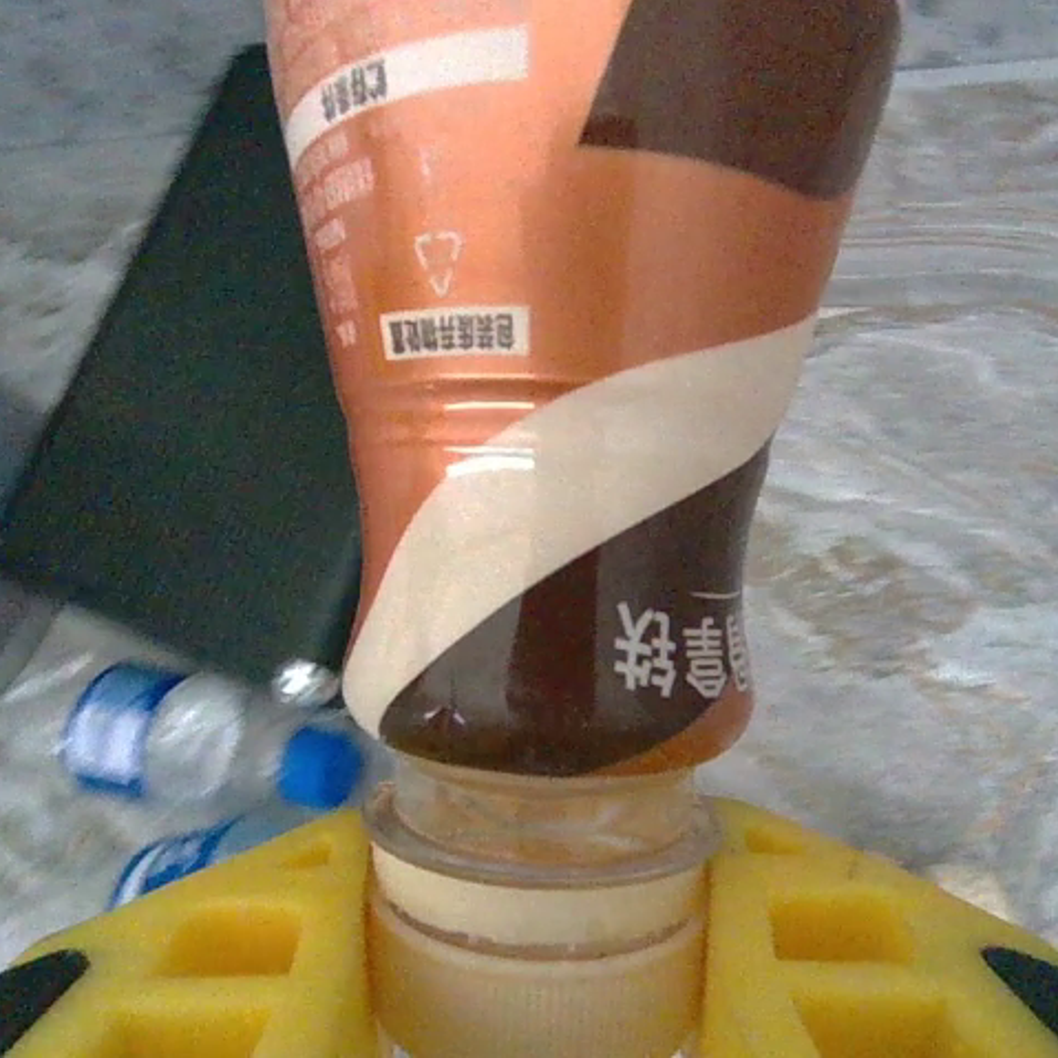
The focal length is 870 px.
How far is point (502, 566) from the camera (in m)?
0.065
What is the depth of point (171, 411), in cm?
37.1
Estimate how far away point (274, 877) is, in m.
0.075
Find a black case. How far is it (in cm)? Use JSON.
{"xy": [182, 506], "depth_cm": 35.1}
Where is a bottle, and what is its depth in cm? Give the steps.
Pixel: (157, 736)
Edge pixels: (68, 722), (363, 763)
Size in the image = √((363 − 68)² + (763 − 722)²) = 298 px
Actual size ≈ 12.2 cm
Depth = focal length × actual size ÷ size in the image = 870 × 12.2 ÷ 298 = 35.6 cm
